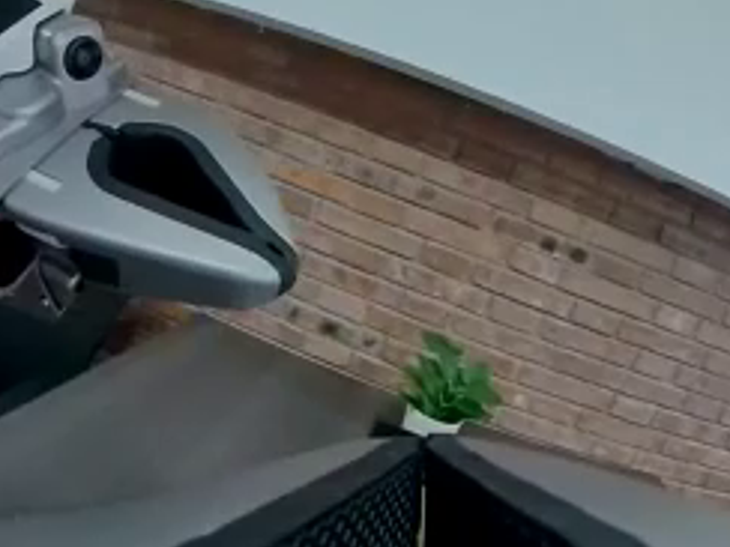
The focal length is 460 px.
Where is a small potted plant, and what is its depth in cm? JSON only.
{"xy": [444, 390], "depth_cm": 76.9}
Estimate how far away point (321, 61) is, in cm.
96.0
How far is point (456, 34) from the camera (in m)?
0.819
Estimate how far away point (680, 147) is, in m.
0.825
